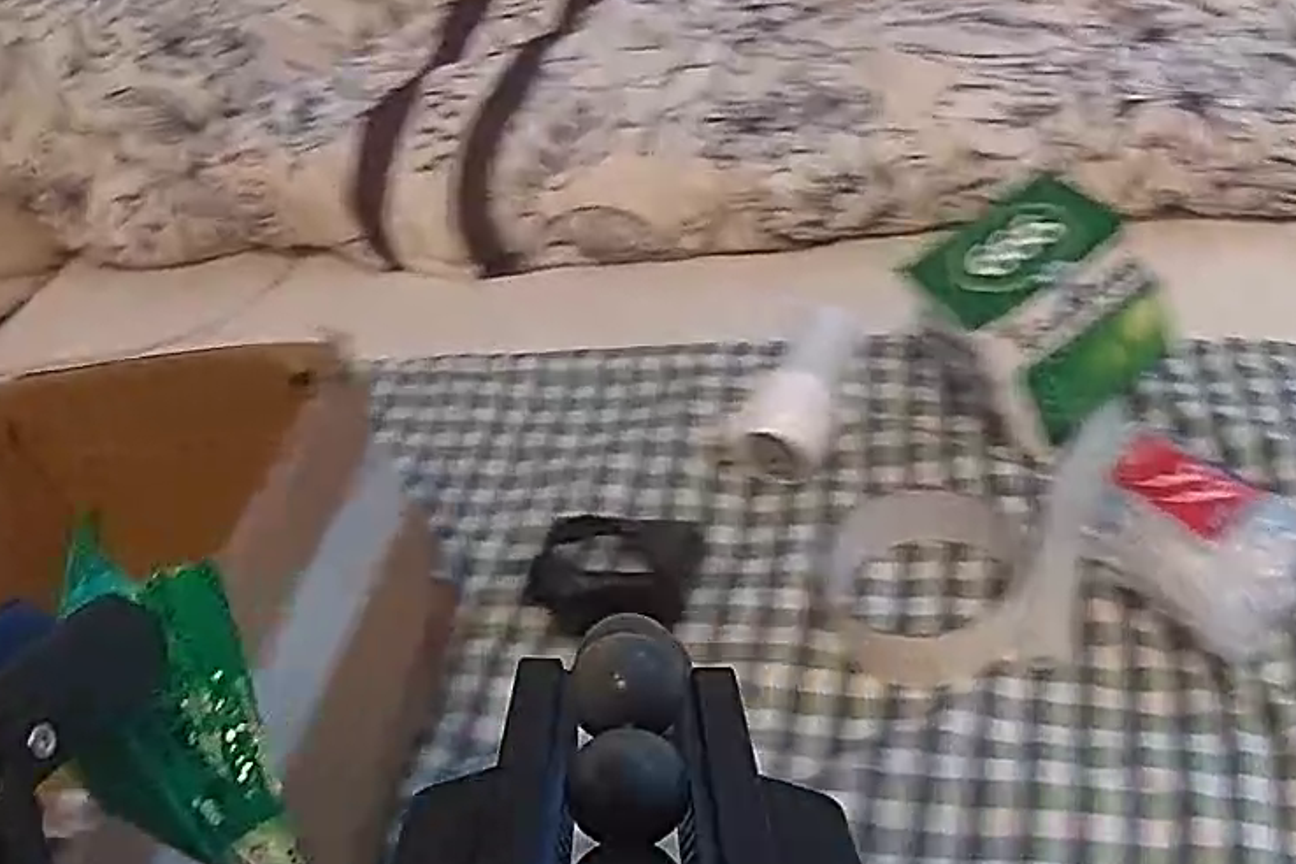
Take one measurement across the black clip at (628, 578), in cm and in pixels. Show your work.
Actual size ~ 6.9 cm
Endpoints: (526, 572), (695, 583)
Apparent size = sqrt((695 - 526)**2 + (583 - 572)**2) = 169 px
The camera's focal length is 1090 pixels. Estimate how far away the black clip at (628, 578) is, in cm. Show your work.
Depth = focal length * actual size / apparent size = 1090 * 6.9 / 169 = 44.5 cm
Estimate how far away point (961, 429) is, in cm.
49.3
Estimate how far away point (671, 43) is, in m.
0.769
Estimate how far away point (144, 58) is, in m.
0.878
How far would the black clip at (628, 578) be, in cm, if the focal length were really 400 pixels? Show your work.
Depth = focal length * actual size / apparent size = 400 * 6.9 / 169 = 16.3 cm
